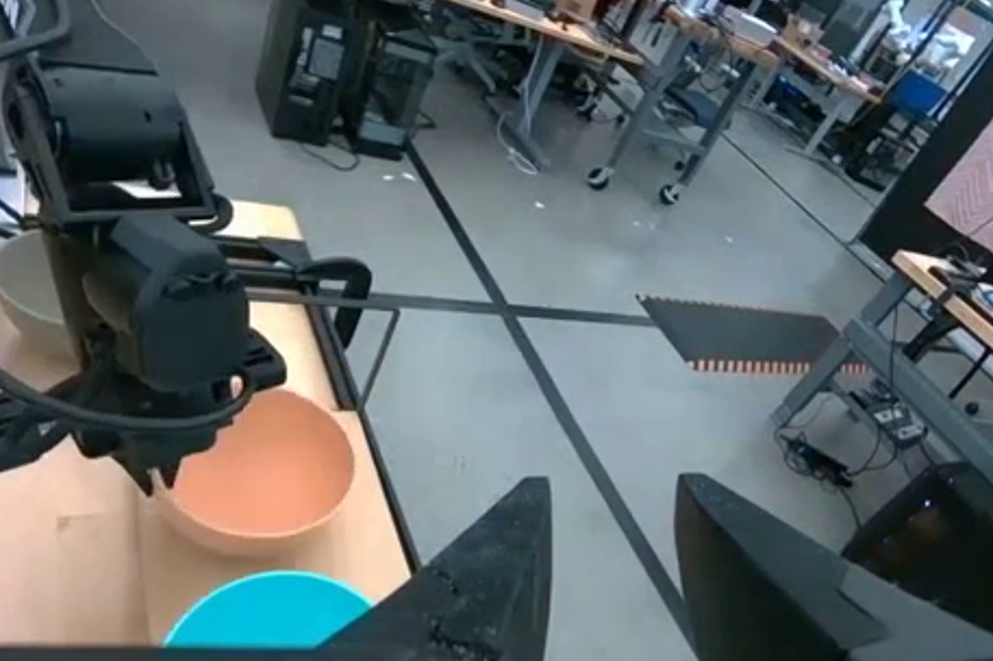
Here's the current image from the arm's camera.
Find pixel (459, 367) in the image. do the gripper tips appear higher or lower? lower
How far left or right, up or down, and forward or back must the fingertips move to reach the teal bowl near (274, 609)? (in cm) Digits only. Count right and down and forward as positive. (-19, +25, +29)
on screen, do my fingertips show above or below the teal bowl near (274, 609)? above
